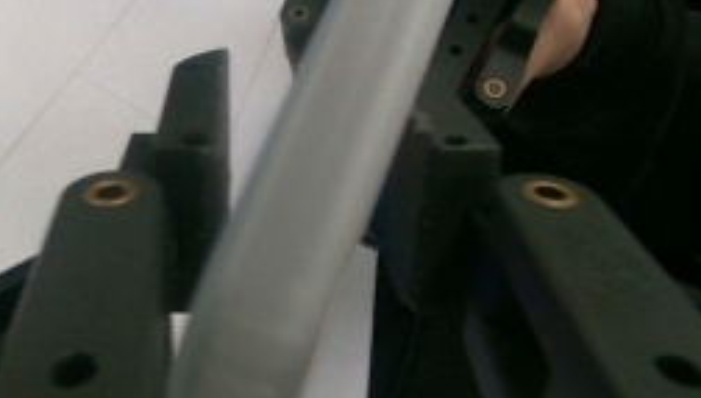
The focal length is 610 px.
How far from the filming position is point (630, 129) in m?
0.308

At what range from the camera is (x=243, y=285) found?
0.074m

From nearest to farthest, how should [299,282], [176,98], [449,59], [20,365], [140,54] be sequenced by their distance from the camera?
[20,365]
[299,282]
[176,98]
[449,59]
[140,54]

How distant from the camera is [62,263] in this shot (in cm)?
6.4

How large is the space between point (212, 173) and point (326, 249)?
2.2 centimetres

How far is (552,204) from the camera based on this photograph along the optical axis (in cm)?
8.4

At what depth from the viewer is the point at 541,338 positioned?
71 mm

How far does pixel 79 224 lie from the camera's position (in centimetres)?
7.1

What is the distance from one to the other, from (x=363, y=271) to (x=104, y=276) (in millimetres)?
288

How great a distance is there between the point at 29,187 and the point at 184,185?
0.658 ft

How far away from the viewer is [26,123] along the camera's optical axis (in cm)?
26.4

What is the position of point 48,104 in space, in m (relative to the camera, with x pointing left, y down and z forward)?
(0.149, -0.046, 0.278)

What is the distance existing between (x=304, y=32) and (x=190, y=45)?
234mm

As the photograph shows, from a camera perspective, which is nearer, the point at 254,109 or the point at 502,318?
the point at 502,318

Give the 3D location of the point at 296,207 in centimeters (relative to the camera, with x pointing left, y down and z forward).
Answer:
(0.7, 0.1, 7.7)

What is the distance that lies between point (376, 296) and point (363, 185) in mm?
268

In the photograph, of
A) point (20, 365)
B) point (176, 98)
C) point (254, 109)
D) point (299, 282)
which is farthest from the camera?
point (254, 109)

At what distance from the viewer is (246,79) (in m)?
0.387

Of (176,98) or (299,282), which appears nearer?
(299,282)

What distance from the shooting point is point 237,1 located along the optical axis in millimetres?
437

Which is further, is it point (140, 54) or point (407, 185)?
point (140, 54)

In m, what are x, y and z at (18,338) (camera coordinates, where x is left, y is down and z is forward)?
(0.032, 0.013, 0.054)

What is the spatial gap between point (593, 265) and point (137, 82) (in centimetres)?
30.2
